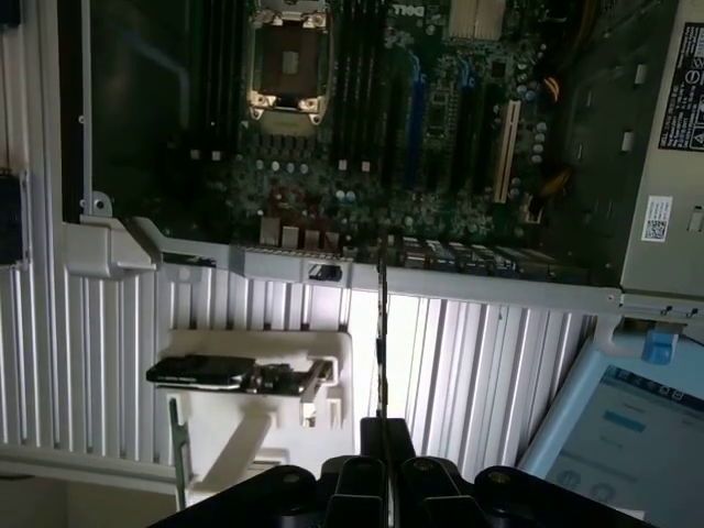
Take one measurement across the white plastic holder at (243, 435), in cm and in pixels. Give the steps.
Actual size ≈ 18.2 cm
Edge pixels: (177, 418), (352, 412)
Size in the image = √((352 - 177)² + (418 - 412)²) = 175 px
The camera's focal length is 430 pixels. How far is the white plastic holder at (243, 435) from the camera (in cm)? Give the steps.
Depth = focal length · actual size / size in the image = 430 · 18.2 / 175 = 44.7 cm
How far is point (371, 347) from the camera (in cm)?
44.4
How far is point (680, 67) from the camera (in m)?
0.23
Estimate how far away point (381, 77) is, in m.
0.38
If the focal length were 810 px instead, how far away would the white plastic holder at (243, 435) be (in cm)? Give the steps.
Depth = focal length · actual size / size in the image = 810 · 18.2 / 175 = 84.2 cm
